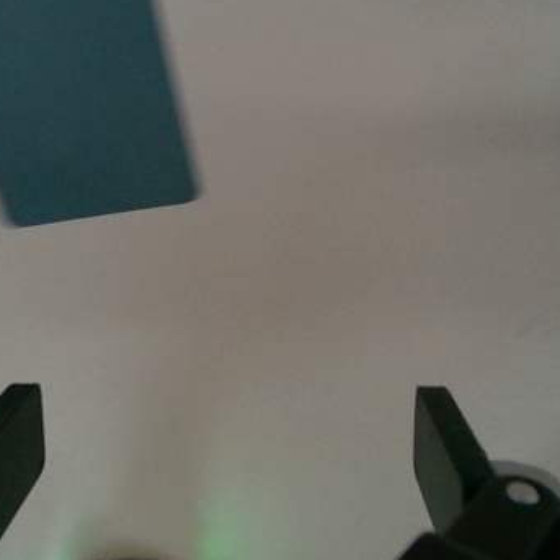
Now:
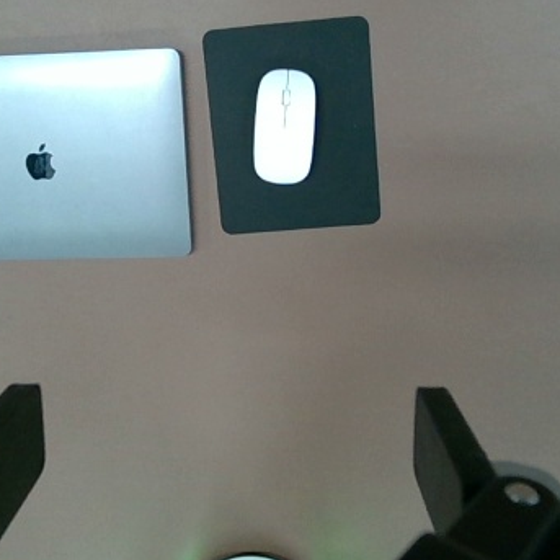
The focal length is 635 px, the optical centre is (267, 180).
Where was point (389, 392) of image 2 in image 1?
[248, 393]
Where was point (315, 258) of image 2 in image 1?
[130, 248]
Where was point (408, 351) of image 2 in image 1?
[265, 347]
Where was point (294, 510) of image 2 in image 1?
[161, 517]
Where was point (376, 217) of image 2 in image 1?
[194, 194]
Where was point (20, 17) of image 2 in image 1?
out of view
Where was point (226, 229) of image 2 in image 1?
[11, 221]
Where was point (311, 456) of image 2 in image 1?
[168, 464]
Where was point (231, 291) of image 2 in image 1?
[34, 293]
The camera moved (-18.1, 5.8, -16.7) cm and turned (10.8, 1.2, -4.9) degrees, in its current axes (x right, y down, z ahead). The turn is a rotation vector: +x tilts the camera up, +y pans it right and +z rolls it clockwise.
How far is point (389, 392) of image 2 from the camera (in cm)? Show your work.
In image 1: (248, 393)
Lens distortion: small
Without the rotation = (248, 393) rotated by (-10.8, -1.2, 4.9) degrees = (207, 534)
Parallax in x = 207 - 389 = -182 px
Pixels from centre = 207 - 267 = -60 px
Depth = (focal length * move right - pixels from centre * move ahead) / parallax = (635 * (-18.1) - (-60) * (-16.7)) / (-182) = (-11493.5 - 1002) / (-182) = -12495.5 / (-182) = 68.7 cm
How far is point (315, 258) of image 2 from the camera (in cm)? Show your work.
In image 1: (130, 248)
Lens distortion: small
Without the rotation = (130, 248) rotated by (-10.8, -1.2, 4.9) degrees = (100, 360)
Parallax in x = 100 - 315 = -215 px
Pixels from centre = 100 - 267 = -167 px
Depth = (focal length * move right - pixels from centre * move ahead) / parallax = (635 * (-18.1) - (-167) * (-16.7)) / (-215) = (-11493.5 - 2788.9) / (-215) = -14282.4 / (-215) = 66.4 cm
